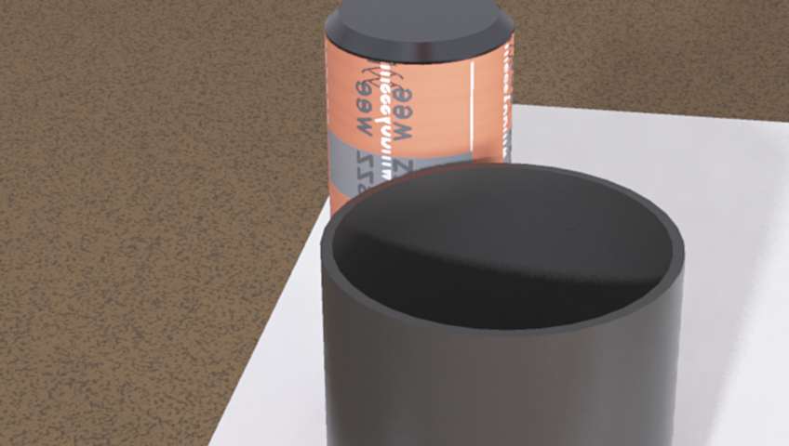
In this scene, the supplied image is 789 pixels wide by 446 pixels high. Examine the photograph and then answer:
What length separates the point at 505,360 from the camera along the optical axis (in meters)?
0.432

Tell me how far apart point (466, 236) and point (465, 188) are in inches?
0.59

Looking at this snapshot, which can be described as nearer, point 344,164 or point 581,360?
point 581,360

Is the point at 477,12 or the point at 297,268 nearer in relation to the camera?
the point at 477,12

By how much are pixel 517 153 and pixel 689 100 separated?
0.821 meters

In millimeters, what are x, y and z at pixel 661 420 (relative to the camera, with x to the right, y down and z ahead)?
(66, 49, 466)

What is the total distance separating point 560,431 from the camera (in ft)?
1.455

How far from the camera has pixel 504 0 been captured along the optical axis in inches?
68.95

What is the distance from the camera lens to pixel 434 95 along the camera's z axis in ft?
1.671

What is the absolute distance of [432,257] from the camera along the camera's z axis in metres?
0.516

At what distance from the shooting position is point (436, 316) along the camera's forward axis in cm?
52.5

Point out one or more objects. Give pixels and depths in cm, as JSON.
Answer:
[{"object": "mug", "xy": [506, 279], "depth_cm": 52.2}]

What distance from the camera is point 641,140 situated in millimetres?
762

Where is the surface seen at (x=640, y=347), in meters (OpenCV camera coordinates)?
(0.058, 0.030, 0.446)

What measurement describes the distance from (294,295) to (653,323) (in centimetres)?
22.9

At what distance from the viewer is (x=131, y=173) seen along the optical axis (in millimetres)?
1439

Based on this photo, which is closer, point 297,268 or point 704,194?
point 297,268

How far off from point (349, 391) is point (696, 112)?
43.40 inches
